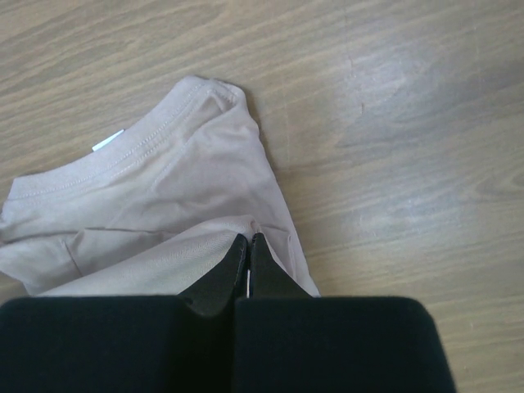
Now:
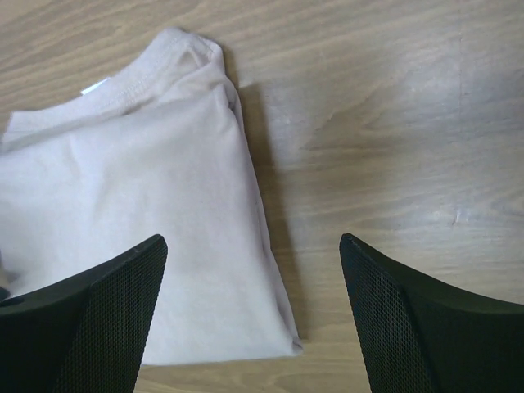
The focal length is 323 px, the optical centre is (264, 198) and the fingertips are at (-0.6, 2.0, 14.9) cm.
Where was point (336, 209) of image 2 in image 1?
[371, 202]
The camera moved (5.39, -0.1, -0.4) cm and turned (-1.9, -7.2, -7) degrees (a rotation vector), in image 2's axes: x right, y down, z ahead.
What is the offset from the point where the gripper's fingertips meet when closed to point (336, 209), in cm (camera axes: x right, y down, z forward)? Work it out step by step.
Match in image 1: (371, 202)
Lens distortion: small
Corrected for the turn = (371, 202) rotated by (1.9, 7.2, 7) degrees = (417, 207)
Disparity in x = 417 - 336 = 81 px
Pixels from centre = 417 - 264 = 153 px
Depth = (focal length * move right - pixels from centre * move ahead) / disparity = (323 * 5.39 - 153 * (-0.4)) / 81 = (1740.97 - (-61.2)) / 81 = 1802.17 / 81 = 22.2 cm
Right of the camera = (x - centre x) * depth / focal length = (336 - 264) * 22.2 / 323 = 4.9 cm
Down from the camera = (y - centre y) * depth / focal length = (209 - 198) * 22.2 / 323 = 0.8 cm
Offset = (right, down, depth) - fingertips = (4.9, 0.8, 22.2) - (-0.6, 2.0, 14.9) = (5.5, -1.2, 7.3) cm
Between the fingers? no
